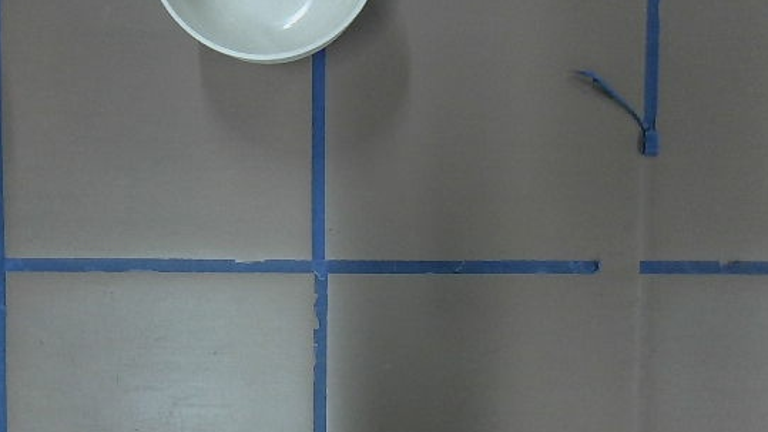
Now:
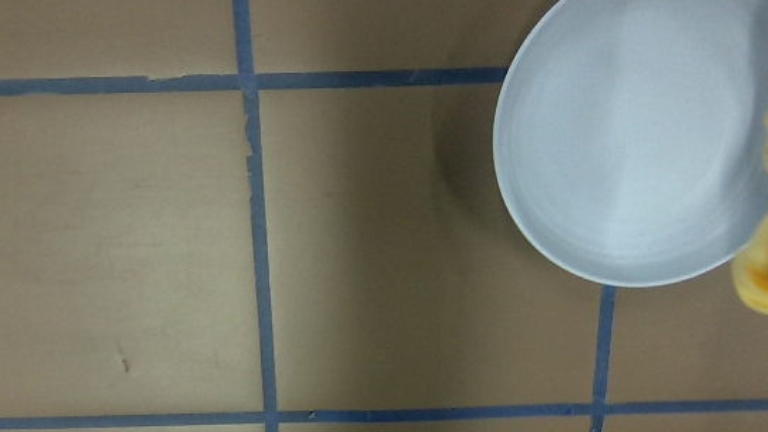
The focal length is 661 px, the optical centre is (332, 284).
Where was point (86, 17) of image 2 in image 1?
[187, 211]
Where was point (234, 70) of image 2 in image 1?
[309, 257]
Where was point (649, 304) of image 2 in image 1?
out of view
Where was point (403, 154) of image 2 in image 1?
[451, 332]
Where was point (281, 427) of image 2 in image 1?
out of view
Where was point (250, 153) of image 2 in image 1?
[316, 326]
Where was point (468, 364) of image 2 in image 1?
out of view
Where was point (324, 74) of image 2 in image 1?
[384, 263]
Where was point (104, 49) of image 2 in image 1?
[200, 236]
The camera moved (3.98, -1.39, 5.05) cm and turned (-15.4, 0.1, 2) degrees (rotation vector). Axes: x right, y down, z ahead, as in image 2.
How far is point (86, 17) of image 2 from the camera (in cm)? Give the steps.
Match in image 1: (187, 211)
Lens distortion: small
With the camera's turn undone = (187, 211) rotated by (15.4, -0.1, -2) degrees = (170, 27)
Shift in x = 170 - 86 = 84 px
Pixels from centre = 170 - 332 = -162 px
Depth = (focal length · move right - pixels from centre · move ahead) / shift = (661 · 3.98 - (-162) · 5.05) / 84 = (2630.78 - (-818.1)) / 84 = 3448.88 / 84 = 41.1 cm
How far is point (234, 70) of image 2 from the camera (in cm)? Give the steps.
Match in image 1: (309, 257)
Lens distortion: small
With the camera's turn undone = (309, 257) rotated by (15.4, -0.1, -2) degrees = (302, 73)
Shift in x = 302 - 234 = 68 px
Pixels from centre = 302 - 332 = -30 px
Depth = (focal length · move right - pixels from centre · move ahead) / shift = (661 · 3.98 - (-30) · 5.05) / 68 = (2630.78 - (-151.5)) / 68 = 2782.28 / 68 = 40.9 cm
